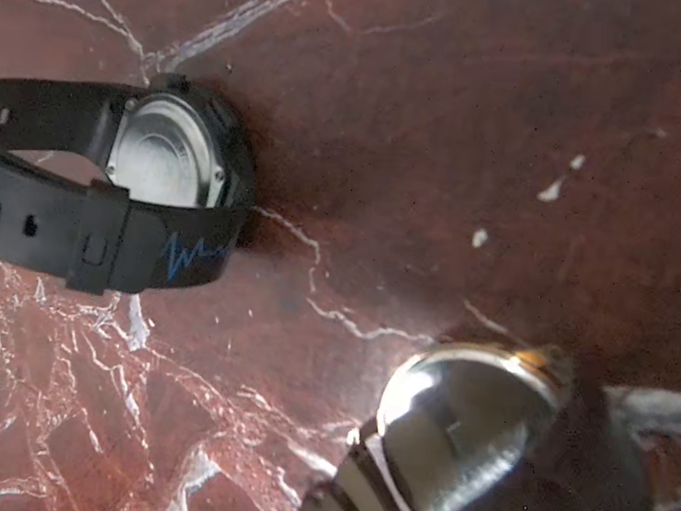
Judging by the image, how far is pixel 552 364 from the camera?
0.127 metres

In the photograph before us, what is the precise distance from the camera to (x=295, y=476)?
0.163 meters

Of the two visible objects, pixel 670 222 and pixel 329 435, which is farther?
pixel 329 435

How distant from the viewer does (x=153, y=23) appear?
16.4 centimetres

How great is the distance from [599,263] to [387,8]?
2.41 inches

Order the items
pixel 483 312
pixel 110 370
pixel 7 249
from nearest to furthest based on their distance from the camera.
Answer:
pixel 7 249 → pixel 483 312 → pixel 110 370

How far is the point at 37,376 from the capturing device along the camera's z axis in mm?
216

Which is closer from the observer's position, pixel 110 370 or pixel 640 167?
pixel 640 167

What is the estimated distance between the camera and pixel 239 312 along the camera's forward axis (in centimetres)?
16.4

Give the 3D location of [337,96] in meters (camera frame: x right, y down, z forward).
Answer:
(-0.002, -0.034, 0.141)

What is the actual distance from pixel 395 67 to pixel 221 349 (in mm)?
84

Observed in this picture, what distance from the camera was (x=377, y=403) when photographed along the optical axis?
0.487 ft

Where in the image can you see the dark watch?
(474,463)

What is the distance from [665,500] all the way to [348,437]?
0.201ft

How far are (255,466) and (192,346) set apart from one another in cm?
3.5

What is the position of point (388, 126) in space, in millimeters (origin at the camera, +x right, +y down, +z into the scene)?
(9, -26, 136)

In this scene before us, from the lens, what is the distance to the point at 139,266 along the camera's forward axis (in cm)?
12.2

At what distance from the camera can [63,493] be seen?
8.59 inches
